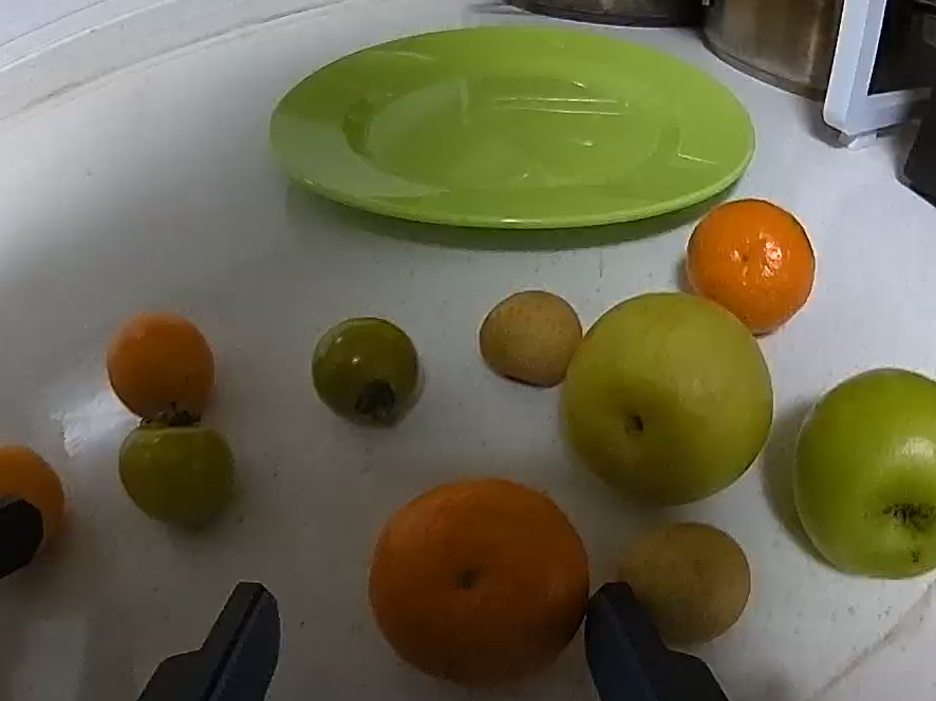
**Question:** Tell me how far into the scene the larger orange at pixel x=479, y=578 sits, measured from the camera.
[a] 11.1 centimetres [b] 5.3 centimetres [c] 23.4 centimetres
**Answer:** [a]

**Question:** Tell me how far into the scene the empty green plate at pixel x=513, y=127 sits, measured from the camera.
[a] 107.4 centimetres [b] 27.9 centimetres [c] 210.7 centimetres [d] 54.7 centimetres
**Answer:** [b]

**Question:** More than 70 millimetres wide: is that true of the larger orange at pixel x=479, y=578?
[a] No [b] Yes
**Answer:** [a]

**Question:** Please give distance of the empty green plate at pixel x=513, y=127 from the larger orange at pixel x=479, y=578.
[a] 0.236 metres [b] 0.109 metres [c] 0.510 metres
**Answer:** [a]

